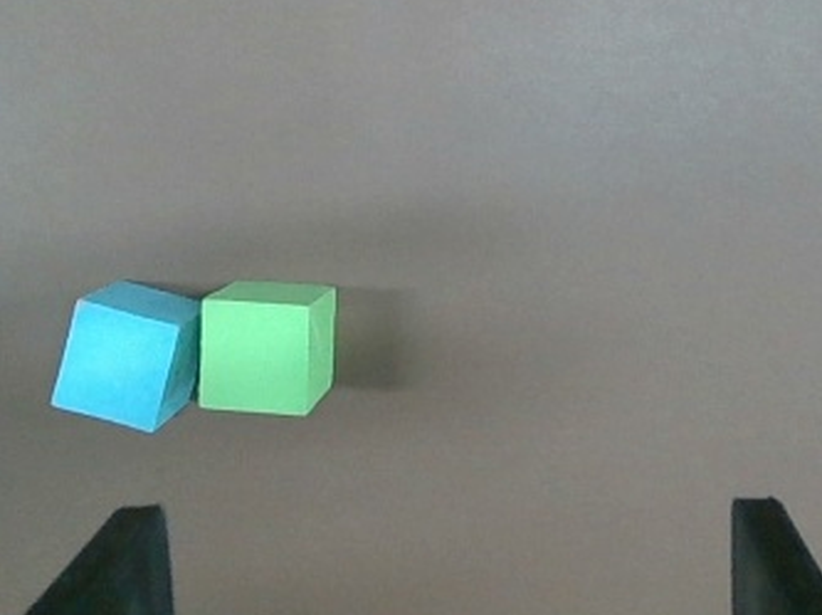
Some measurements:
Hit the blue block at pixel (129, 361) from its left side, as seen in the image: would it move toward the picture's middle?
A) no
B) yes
B
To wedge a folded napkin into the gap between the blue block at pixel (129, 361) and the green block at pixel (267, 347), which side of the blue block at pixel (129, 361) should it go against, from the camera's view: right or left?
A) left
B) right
B
